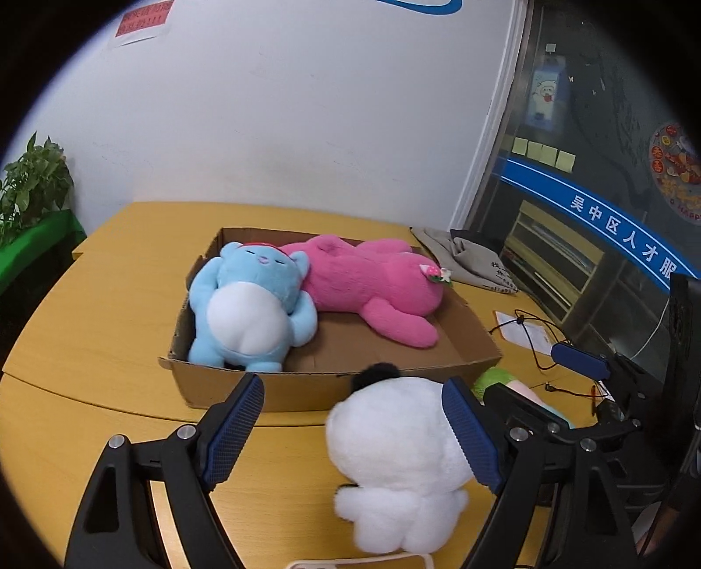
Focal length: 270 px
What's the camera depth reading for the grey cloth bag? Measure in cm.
around 78.7 cm
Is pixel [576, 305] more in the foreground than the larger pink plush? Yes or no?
no
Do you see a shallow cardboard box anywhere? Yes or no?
yes
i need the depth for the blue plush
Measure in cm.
around 28.6 cm
